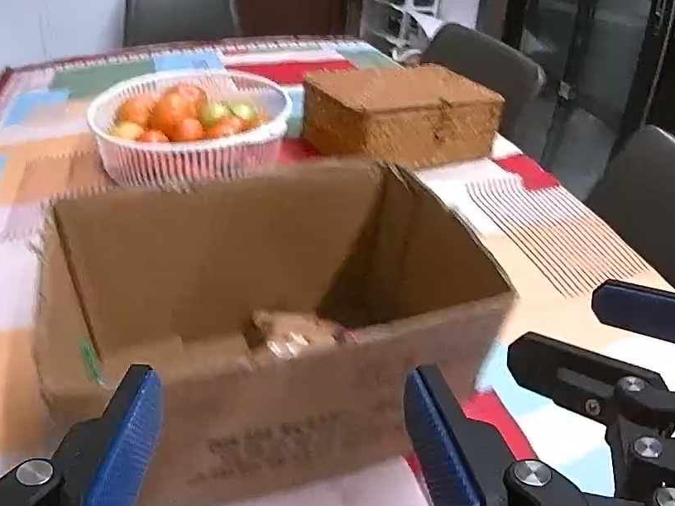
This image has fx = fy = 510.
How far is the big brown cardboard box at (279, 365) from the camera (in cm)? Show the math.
Physical size ≈ 19.7 cm
Opposite edges: (253, 177), (297, 485)
Size in the image = √((297 − 253)² + (485 − 177)²) = 311 px
Distance = focal length × physical size / size in the image = 510 × 19.7 / 311 = 32.3 cm
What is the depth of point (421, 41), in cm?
203.0
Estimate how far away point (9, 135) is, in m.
0.730
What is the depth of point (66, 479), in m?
0.077
